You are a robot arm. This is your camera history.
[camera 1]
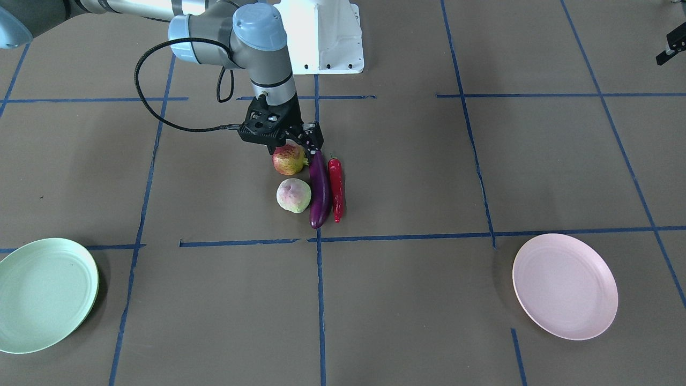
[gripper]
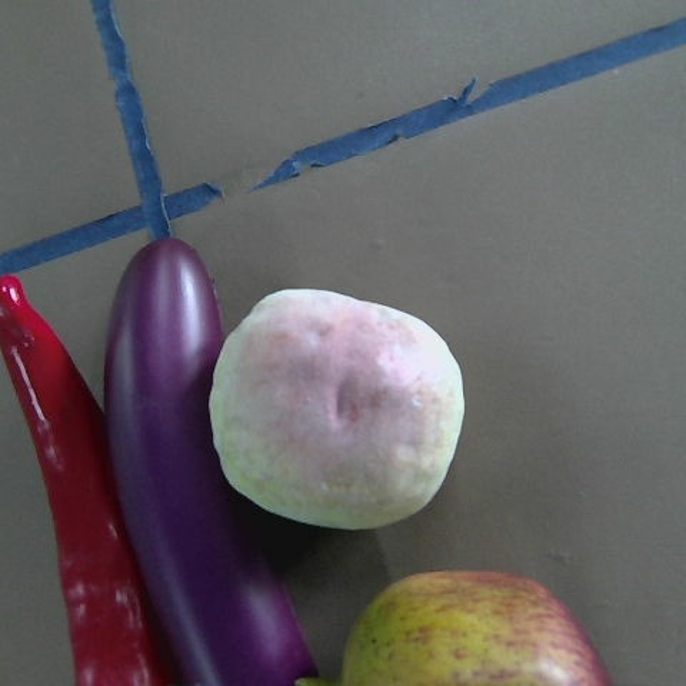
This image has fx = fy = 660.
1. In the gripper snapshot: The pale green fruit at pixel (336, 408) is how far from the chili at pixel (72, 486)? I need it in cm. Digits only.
11.1
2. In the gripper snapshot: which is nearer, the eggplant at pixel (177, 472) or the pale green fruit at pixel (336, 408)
pale green fruit
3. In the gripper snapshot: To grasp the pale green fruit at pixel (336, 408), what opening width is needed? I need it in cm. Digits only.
7.4
